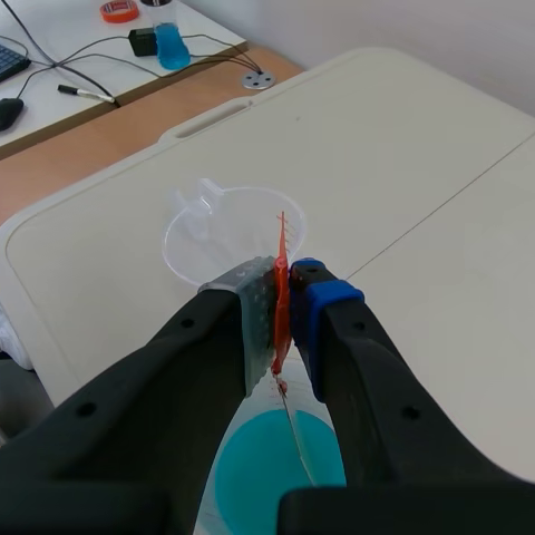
Operator: Does the blue solution at pixel column 172, row 52 measure less than 0.1 m from side to side?
Robot: Yes
Operator: Tell me how far into the scene the blue solution at pixel column 172, row 52 sits, measured from the camera. (in meters) Reply in plain English.
Robot: Close to 0.956 m.
